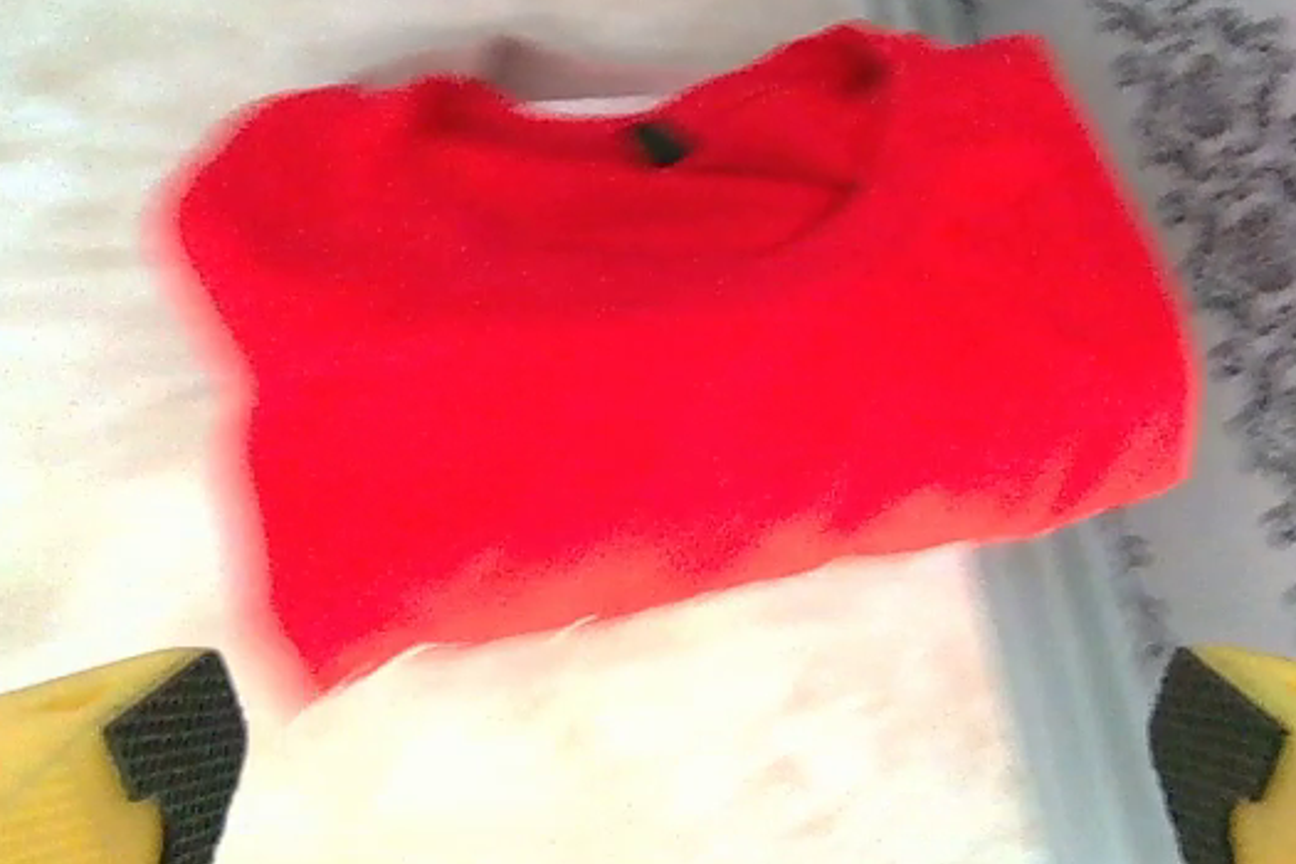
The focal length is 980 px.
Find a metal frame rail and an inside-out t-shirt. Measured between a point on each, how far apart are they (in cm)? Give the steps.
Metal frame rail: pixel (1067, 667), depth ≈ 35.1 cm
Inside-out t-shirt: pixel (694, 371), depth ≈ 25.4 cm
Gap across the image ≈ 17.6 cm
Depth gap = 35.1 − 25.4 = 9.7 cm
Straight-line distance = √(gap across the image² + depth gap²) = √(17.6² + 9.7²) = 20.1 cm
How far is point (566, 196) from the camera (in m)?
0.278
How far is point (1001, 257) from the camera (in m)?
0.286
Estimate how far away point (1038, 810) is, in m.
0.322
